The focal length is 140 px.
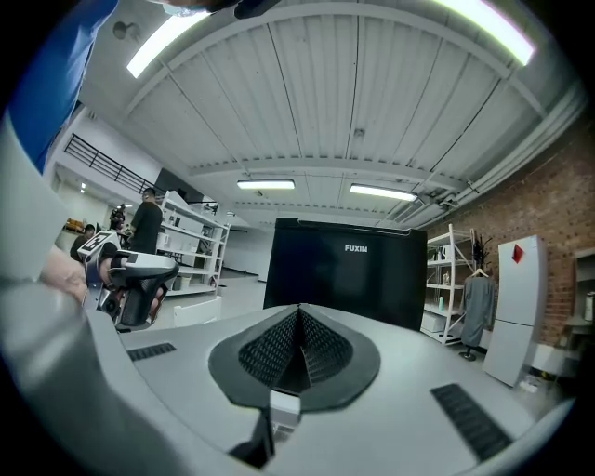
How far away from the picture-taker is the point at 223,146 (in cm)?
203.6

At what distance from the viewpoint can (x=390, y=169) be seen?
1.911 metres

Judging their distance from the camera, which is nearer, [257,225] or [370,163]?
[370,163]

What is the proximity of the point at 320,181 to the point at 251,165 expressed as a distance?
141.4 cm

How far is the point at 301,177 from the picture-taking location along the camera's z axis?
2742 millimetres

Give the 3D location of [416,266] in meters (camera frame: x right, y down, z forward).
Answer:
(0.279, 0.073, 0.279)

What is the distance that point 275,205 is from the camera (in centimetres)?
432.4

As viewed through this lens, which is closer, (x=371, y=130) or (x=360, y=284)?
(x=360, y=284)

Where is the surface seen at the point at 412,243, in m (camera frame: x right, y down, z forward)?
(0.274, 0.017, 0.291)

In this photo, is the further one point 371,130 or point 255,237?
point 255,237

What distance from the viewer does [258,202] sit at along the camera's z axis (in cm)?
427.0

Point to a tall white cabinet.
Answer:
[516,302]

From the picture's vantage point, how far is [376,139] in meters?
1.571

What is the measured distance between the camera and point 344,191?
119.65 inches

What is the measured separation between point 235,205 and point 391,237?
193.50 inches

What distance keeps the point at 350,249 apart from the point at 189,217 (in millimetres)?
3776

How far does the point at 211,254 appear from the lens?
11.517 feet

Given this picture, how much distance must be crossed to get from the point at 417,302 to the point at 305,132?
217.2 centimetres
